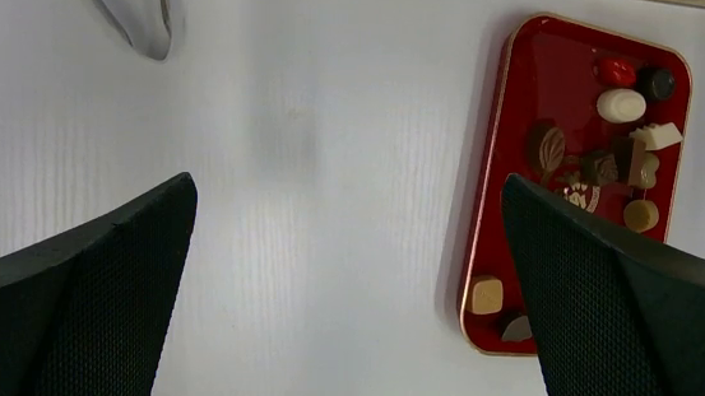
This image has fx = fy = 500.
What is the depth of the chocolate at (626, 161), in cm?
37.0
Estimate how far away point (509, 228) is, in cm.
14.5
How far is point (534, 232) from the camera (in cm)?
12.5
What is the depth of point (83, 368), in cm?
8.7
